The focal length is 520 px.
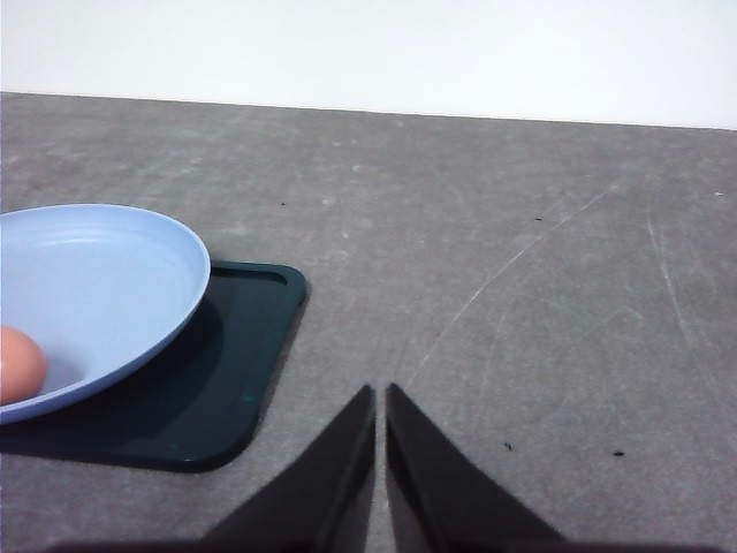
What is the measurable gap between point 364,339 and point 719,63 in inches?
24.36

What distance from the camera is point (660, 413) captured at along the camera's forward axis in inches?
10.94

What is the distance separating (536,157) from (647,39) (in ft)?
0.725

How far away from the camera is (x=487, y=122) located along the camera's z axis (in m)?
0.693

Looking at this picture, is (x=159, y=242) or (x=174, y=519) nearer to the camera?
(x=174, y=519)

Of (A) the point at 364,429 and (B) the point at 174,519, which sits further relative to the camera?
(B) the point at 174,519

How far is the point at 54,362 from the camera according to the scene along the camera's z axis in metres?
0.286

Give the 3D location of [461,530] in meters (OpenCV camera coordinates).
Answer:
(0.011, 0.033, 0.067)

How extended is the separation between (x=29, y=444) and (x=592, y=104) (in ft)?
2.282

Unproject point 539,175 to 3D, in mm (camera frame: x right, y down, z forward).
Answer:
(168, -104, 545)

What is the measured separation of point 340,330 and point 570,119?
525 mm

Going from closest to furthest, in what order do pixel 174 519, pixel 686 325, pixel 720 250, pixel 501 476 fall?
pixel 174 519 < pixel 501 476 < pixel 686 325 < pixel 720 250

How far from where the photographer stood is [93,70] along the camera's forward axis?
2.361ft

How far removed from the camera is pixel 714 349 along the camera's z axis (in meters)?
0.321

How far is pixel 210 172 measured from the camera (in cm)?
52.7

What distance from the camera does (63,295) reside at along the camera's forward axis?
333 millimetres

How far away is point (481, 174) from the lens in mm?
543

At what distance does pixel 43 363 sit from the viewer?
0.258m

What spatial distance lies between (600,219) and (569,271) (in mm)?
104

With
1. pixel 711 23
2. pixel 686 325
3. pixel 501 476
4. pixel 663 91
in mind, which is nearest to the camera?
pixel 501 476

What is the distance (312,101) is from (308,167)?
214 millimetres

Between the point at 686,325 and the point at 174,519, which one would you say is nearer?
the point at 174,519

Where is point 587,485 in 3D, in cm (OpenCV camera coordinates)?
(9.6, 9.6, 23.9)
